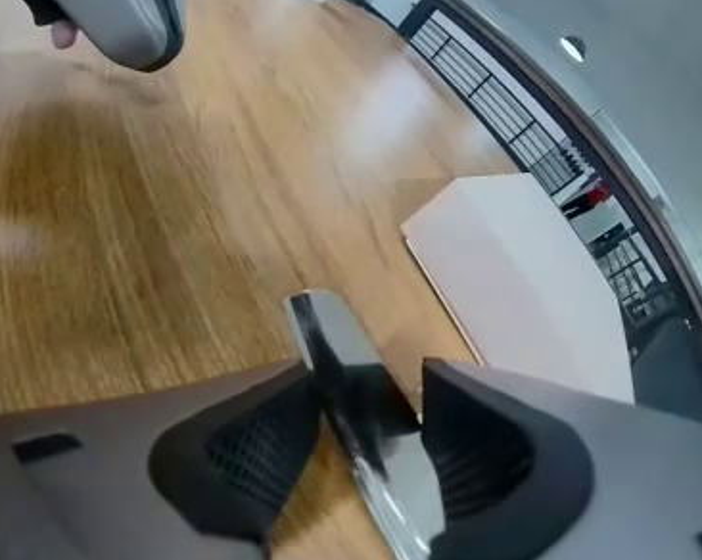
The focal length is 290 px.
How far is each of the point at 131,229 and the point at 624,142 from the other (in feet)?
21.475

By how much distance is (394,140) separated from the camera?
279 mm

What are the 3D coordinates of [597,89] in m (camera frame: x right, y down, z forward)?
(4.257, -3.054, 3.244)

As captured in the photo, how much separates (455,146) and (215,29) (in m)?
0.359

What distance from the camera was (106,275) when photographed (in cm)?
9.4

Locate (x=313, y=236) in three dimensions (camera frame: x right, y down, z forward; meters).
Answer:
(-0.021, -0.024, 0.161)

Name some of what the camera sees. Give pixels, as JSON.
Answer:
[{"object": "shiny metal clip", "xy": [376, 455]}]

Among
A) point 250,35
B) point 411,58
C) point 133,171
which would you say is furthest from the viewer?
point 411,58

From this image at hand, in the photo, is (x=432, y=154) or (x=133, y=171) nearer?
(x=133, y=171)

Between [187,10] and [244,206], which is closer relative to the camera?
[244,206]

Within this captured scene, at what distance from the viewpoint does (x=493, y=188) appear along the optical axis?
0.199m

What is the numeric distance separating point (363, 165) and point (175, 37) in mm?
163

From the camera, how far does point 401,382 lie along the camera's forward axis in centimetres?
15.3

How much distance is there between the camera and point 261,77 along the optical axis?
0.198 m

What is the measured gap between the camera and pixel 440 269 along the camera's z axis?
18.7 centimetres

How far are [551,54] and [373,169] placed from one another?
6084 mm

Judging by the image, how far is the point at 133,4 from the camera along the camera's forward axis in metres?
0.058

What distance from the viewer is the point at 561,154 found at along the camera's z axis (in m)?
4.408
